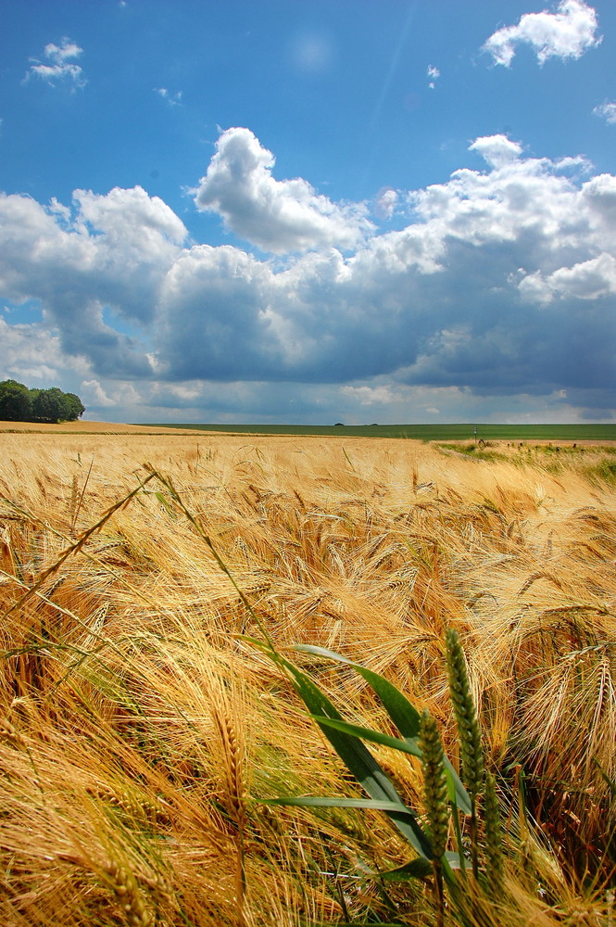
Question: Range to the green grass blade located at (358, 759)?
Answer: About 370mm.

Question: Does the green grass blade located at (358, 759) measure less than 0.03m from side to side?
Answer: Yes.

